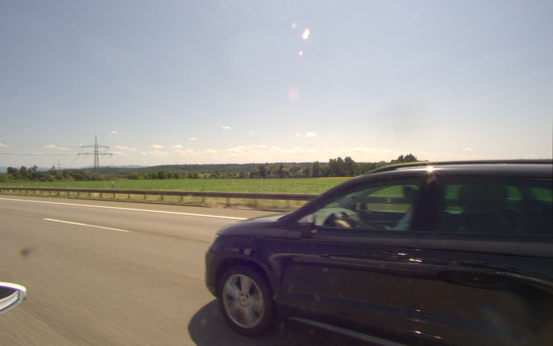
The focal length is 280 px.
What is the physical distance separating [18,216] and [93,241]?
25.5 ft

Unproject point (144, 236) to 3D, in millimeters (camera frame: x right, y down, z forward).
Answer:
(-3558, 1510, 7592)

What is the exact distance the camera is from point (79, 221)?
1049 cm

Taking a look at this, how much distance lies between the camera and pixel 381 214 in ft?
11.0

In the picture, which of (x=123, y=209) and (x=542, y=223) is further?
(x=123, y=209)

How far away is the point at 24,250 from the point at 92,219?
5075 mm

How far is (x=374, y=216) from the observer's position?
3.15 metres

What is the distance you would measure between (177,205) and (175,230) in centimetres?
867

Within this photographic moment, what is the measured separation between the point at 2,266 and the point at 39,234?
3519 millimetres

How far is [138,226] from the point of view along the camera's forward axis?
922cm

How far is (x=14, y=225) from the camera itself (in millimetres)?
9576

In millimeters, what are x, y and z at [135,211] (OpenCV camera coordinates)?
(-6908, 1557, 13828)

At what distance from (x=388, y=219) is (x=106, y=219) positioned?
1117 cm

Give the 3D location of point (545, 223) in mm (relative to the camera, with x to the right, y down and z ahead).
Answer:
(1789, 285, 1881)

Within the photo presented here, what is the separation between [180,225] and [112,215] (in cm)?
464

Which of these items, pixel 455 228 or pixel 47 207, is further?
pixel 47 207

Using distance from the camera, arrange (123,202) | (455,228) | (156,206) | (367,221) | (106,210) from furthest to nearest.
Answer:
(123,202), (156,206), (106,210), (455,228), (367,221)

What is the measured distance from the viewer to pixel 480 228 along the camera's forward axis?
3.07 m

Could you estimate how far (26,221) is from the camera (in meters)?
10.3

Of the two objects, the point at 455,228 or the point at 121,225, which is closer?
the point at 455,228

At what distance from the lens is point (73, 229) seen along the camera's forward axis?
859cm

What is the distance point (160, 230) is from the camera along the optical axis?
8.59 meters

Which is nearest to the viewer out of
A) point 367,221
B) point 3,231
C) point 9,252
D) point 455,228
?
point 367,221
